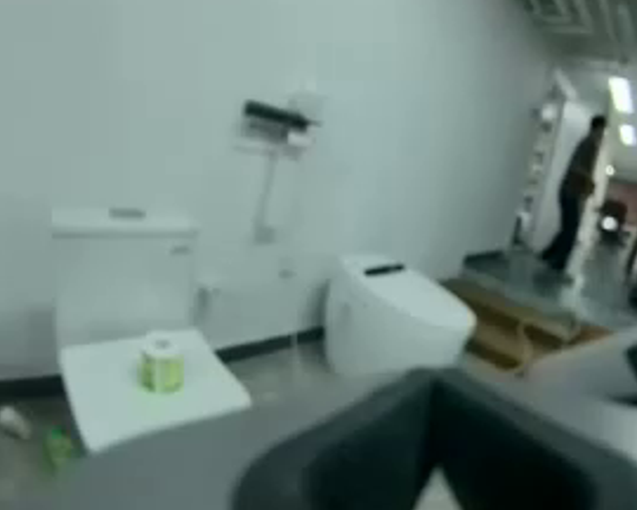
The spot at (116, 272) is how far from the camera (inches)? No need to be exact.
The depth of the spot at (116, 272) is 35in.
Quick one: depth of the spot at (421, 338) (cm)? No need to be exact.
The range from the camera to the spot at (421, 338) is 133cm.
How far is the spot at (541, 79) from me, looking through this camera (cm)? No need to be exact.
The spot at (541, 79) has a depth from the camera of 258cm.
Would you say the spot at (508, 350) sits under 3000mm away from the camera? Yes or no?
Yes.
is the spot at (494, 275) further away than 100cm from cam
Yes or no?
Yes.
